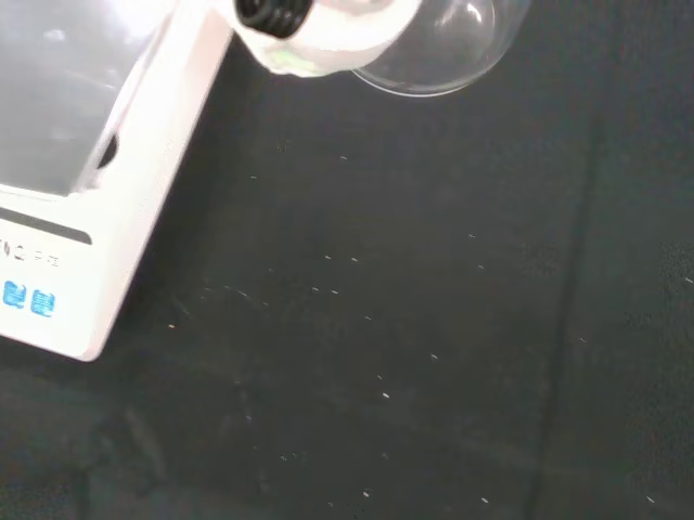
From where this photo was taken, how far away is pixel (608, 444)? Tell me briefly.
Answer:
Maybe 363 millimeters.
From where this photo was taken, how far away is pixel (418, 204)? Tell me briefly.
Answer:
Maybe 407 millimeters.
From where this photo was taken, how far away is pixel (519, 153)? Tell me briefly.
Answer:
Maybe 419 millimeters.
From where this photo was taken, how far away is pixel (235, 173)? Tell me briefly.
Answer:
Maybe 411 millimeters.
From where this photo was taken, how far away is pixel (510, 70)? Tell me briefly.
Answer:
Maybe 438 millimeters.
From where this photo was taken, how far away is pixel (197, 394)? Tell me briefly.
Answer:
Maybe 367 millimeters.
